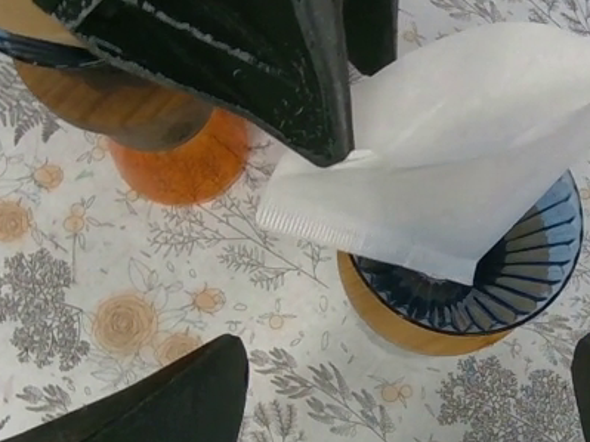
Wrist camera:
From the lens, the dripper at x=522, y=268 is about 10.3 inches away.
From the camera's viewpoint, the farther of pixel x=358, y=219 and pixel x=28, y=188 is pixel x=28, y=188.
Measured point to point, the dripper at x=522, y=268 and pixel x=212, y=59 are 6.3 inches apart.
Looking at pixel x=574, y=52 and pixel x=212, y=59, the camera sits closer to pixel x=212, y=59.
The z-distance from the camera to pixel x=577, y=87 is 8.2 inches.
